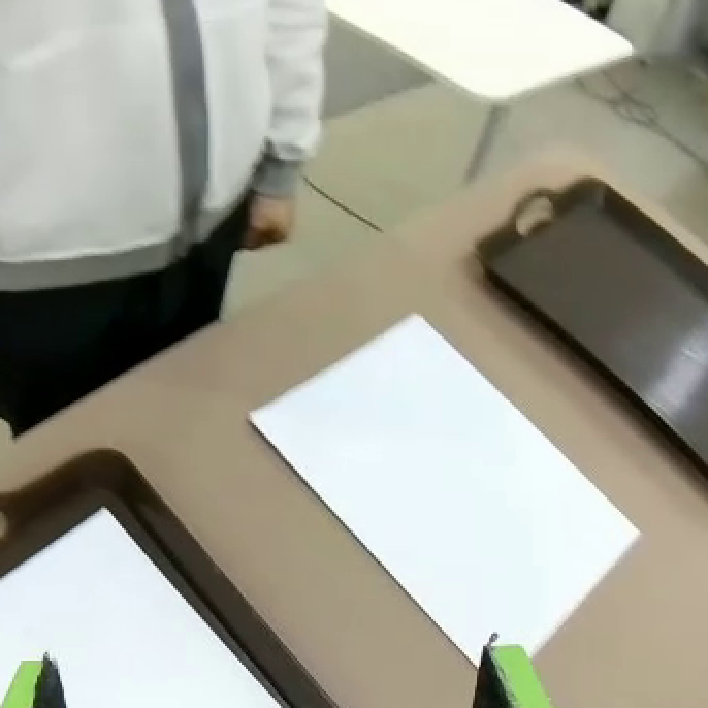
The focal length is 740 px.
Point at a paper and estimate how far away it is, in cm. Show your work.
Location: (484, 521)
Edge pixels: (328, 369), (571, 611)
Size in the image = √((571 - 328)² + (611 - 369)²) = 343 px
True size ≈ 29.7 cm
Depth = focal length · true size / size in the image = 740 · 29.7 / 343 = 64.1 cm
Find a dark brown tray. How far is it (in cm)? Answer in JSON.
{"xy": [578, 256], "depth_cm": 78.8}
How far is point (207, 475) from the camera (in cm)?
59.1
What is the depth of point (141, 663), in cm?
49.9
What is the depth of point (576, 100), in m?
2.72
